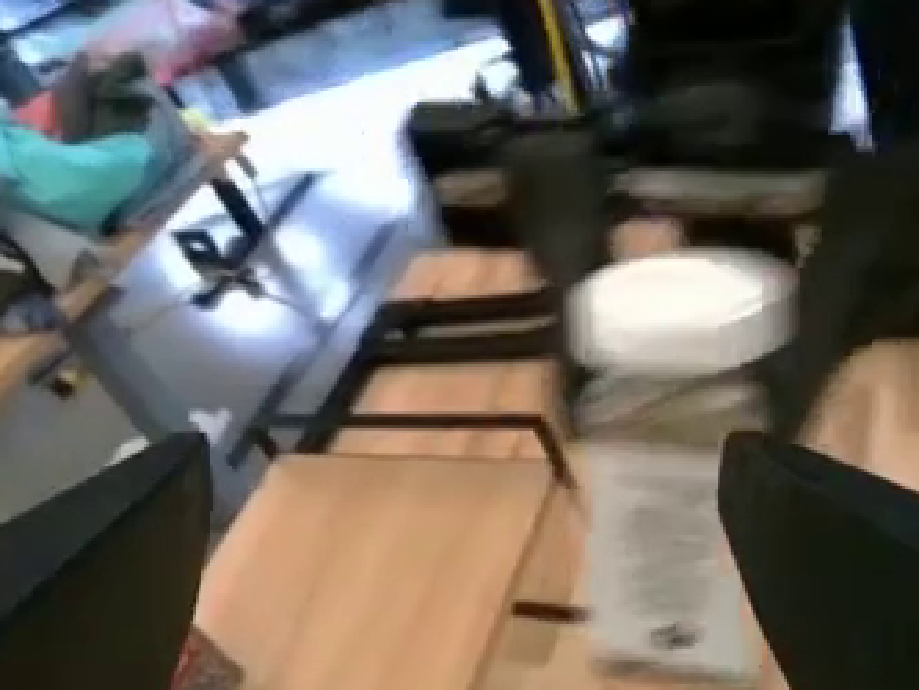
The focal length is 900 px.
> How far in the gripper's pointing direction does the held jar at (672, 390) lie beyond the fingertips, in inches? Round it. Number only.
3
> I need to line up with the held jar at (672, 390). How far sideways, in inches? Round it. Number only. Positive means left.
-2
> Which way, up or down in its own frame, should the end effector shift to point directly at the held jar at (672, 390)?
down
